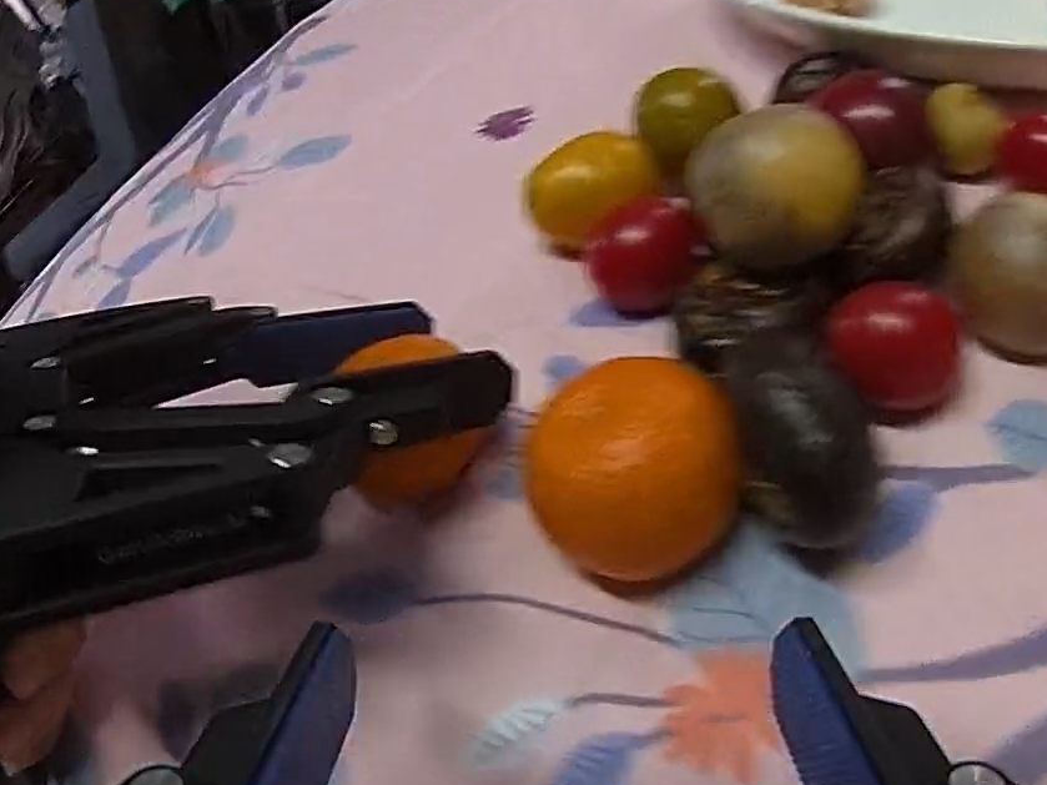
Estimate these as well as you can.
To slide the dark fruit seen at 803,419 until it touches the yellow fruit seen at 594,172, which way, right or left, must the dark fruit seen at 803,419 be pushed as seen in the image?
Left
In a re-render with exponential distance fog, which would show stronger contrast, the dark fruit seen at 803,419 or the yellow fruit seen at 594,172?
The dark fruit
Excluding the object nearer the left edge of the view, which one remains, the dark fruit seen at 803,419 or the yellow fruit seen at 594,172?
The dark fruit
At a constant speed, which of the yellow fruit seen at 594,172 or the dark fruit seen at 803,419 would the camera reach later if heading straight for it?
The yellow fruit
